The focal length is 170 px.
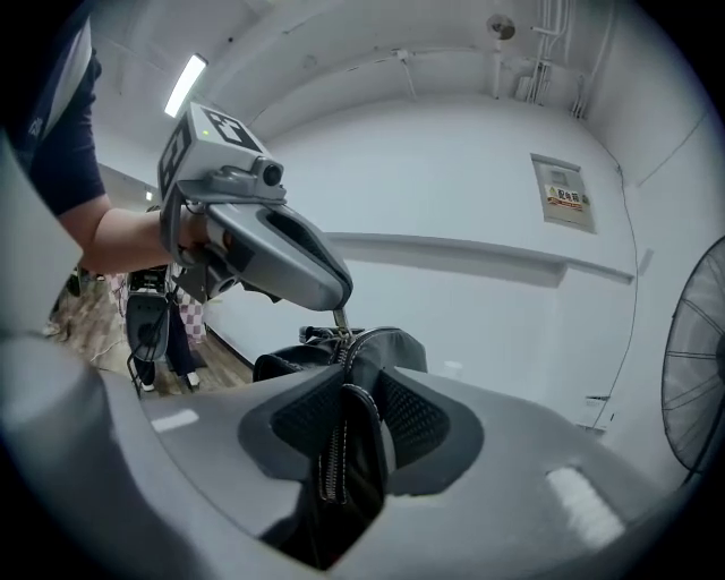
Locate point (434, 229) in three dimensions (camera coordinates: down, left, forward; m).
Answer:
(-0.316, -0.400, 0.899)

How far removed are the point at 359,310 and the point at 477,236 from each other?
0.852 meters

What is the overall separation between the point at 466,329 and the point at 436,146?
47.39 inches

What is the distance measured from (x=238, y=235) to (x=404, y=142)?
4.697 feet

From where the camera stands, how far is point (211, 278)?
12.6 centimetres

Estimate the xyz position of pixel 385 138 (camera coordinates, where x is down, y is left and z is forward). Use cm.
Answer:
(-114.4, -17.4, 108.9)

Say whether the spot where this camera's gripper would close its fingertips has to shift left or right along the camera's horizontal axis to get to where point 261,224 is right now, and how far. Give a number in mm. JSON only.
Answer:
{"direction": "left", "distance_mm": 65}

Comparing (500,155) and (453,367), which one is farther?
(500,155)

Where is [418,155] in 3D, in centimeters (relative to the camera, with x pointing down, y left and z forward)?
(-88.3, -37.5, 97.2)

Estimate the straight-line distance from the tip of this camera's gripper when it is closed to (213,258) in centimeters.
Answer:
14.9

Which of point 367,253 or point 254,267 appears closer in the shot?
point 254,267

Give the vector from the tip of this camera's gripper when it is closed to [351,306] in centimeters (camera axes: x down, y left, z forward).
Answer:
(9.4, 7.4, 107.8)

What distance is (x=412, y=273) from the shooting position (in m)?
1.043

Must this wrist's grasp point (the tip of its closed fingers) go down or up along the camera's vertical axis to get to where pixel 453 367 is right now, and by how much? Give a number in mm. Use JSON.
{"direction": "down", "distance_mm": 182}

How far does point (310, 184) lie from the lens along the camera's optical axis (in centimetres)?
133.2

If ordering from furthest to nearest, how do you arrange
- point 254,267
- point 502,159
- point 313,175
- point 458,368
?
point 313,175
point 502,159
point 458,368
point 254,267

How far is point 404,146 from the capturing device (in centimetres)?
101.7

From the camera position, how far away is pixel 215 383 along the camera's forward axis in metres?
1.238

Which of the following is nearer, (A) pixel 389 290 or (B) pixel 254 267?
(B) pixel 254 267

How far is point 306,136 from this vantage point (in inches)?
58.97

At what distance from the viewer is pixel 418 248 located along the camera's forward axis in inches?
40.97

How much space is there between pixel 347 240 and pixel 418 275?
572 mm

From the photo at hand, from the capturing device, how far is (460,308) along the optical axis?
91.0 cm

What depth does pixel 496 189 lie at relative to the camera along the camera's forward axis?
30.14 inches

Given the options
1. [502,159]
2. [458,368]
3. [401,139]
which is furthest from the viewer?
[401,139]

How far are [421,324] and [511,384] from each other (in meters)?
0.666

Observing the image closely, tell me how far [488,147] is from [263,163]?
4.532ft
